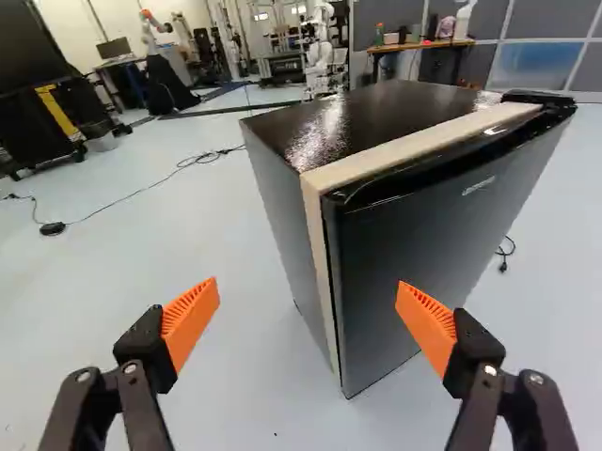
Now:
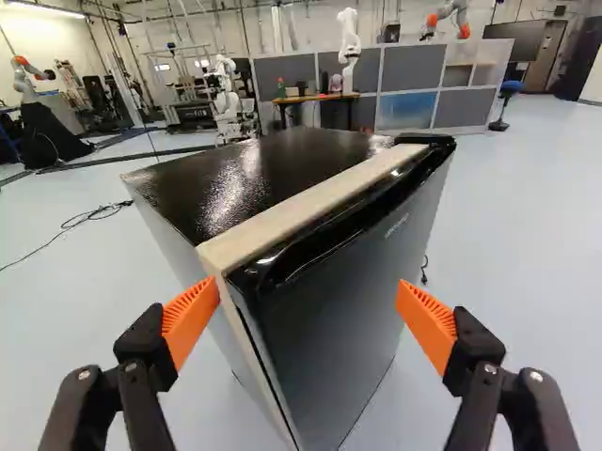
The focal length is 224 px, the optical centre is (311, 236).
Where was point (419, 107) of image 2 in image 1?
[555, 62]
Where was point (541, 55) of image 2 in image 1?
out of view
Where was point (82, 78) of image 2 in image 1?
[193, 30]
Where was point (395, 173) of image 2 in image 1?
[489, 132]
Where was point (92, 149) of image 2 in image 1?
[199, 101]
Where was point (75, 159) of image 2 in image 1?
[186, 109]
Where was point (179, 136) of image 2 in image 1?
[269, 91]
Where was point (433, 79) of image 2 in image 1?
[581, 26]
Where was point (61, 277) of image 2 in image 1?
[177, 205]
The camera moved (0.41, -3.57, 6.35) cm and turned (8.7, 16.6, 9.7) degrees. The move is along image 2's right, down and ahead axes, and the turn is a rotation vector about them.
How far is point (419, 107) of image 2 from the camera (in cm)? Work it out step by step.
Same point in image 1: (555, 62)
Lens distortion: too large to triangulate
Depth by eye ~ 326.8 cm
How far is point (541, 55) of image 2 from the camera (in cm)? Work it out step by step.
Same point in image 1: out of view, so can't triangulate
Depth by eye ~ 589.8 cm
